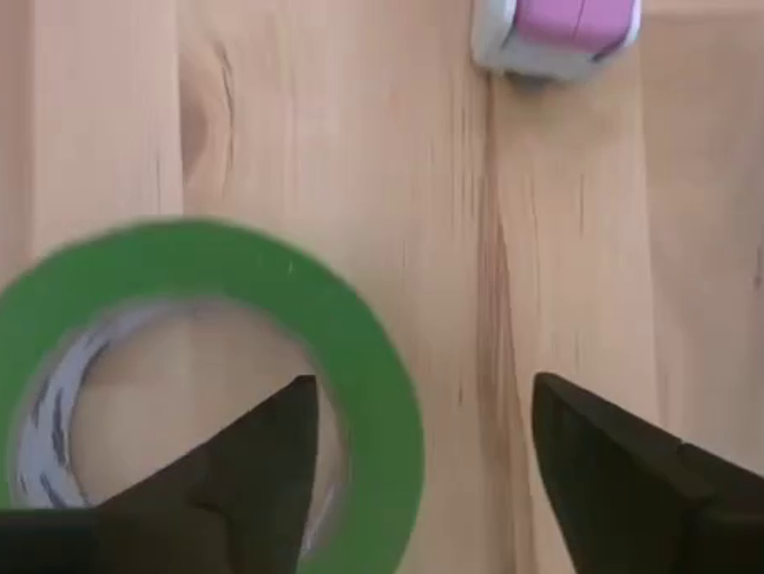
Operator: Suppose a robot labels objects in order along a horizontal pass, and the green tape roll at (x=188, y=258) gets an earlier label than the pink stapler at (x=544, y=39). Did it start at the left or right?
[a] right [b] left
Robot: b
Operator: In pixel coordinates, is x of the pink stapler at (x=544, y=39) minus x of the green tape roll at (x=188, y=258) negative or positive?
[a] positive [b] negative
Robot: a
